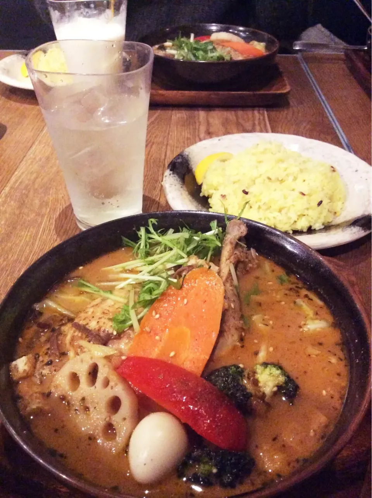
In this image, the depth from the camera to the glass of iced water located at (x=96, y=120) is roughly 414mm.
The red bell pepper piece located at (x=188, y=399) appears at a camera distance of 300mm.
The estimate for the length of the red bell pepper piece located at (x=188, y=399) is 80mm.
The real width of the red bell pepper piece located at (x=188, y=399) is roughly 26mm.
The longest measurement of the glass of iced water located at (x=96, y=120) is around 142mm.
